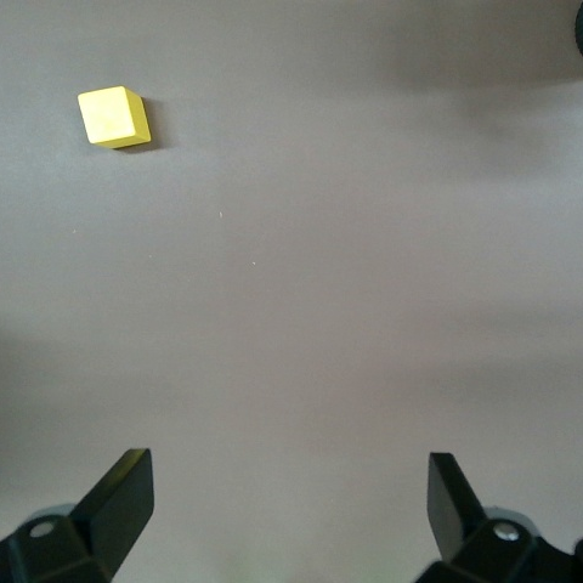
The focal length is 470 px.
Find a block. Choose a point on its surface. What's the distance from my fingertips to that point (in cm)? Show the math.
Where the fingertips would meet: pixel (295, 464), depth ≈ 16.4 cm
Block: pixel (113, 117), depth ≈ 47.4 cm
Forward = object depth − fingertip depth = 47.4 − 16.4 = 31.0 cm
Right of the fingertips ≈ -20.5 cm
Down from the fingertips ≈ -23.9 cm
Straight-line distance = √(forward² + right² + down²) = √(31.0² + (-20.5)² + (-23.9)²) = 44.2 cm
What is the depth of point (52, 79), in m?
0.514
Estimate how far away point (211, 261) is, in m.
0.556
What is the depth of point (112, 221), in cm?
54.6
